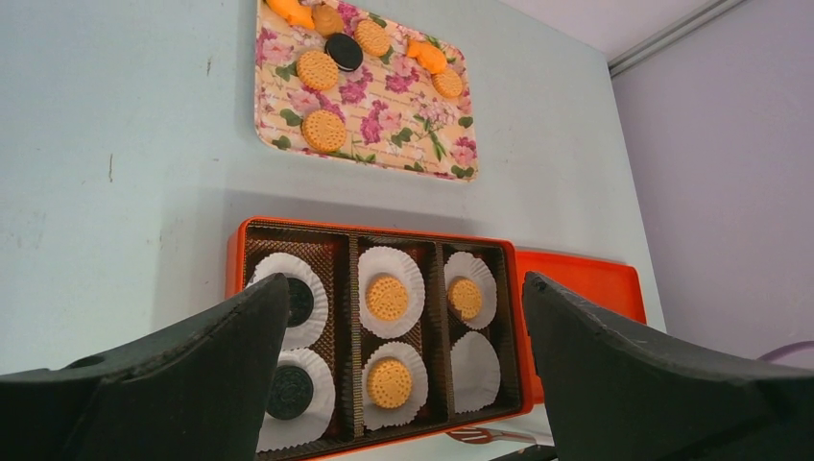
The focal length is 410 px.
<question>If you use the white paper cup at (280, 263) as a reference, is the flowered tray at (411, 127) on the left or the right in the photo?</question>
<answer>right</answer>
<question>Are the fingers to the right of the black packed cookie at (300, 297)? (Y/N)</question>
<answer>Y.</answer>
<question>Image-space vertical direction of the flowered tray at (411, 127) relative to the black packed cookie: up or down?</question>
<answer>up</answer>
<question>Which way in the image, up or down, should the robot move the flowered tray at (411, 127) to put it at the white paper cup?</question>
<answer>down</answer>
